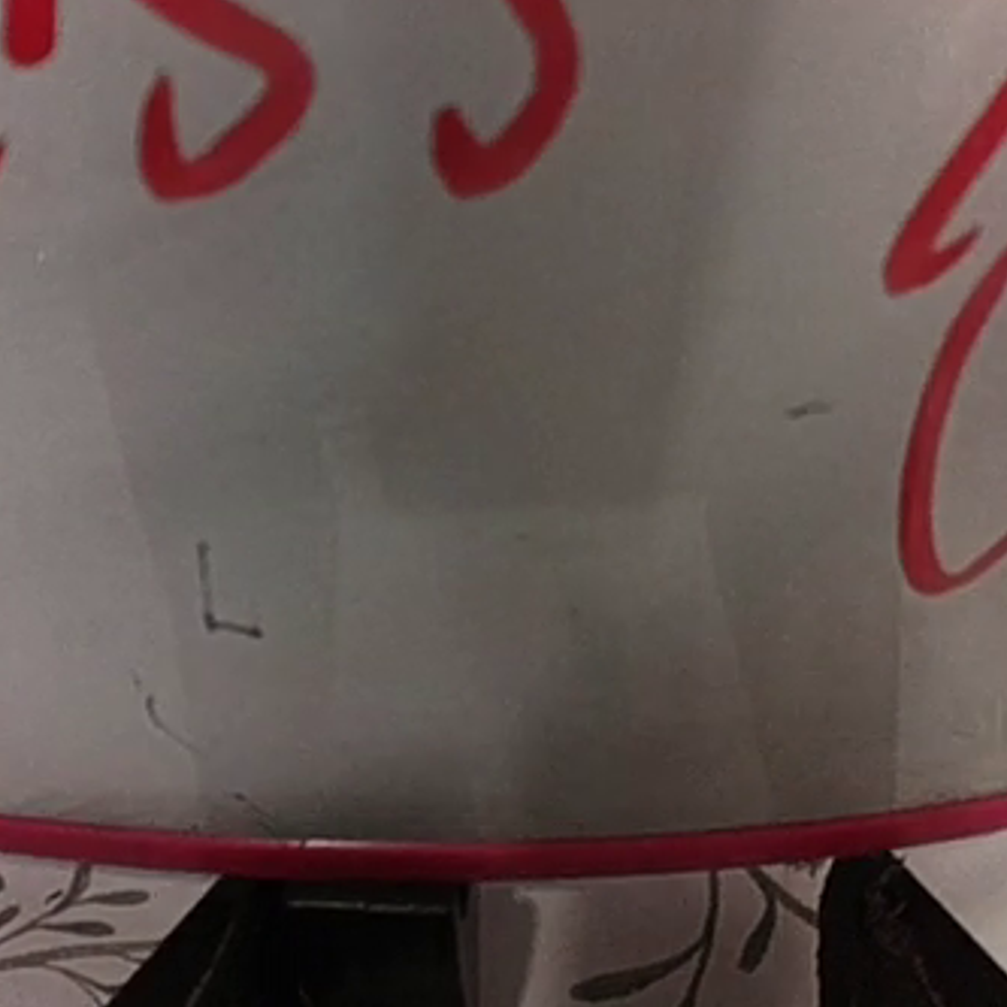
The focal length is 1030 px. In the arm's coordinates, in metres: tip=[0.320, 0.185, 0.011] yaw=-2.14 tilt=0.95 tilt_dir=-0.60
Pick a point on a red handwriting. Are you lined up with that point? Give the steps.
Red handwriting: pixel (935, 243)
Going straight down, the gripper lands at: (560, 888)
Gap right in the image ≈ 0.016 m
Gap up in the image ≈ 0.028 m
Image right, in the arm's axes = (cos(yaw), sin(yaw)) = (cos(-2.14), sin(-2.14)) = (-0.539, -0.842)
Image up, in the arm's axes = (-sin(yaw), cos(yaw)) = (0.842, -0.539)
Move = gap right * image right + gap up * image up = 0.016 * (-0.539, -0.842) + 0.028 * (0.842, -0.539) = (0.015, -0.029) m
Goal = tip + move = (0.320, 0.185) + (0.015, -0.029) = (0.335, 0.156) m
Distance to move = sqrt(0.015^2 + (-0.029)^2) = 0.033 m
Lined up (within 0.02 m)? 0.033 >= 0.02, so no
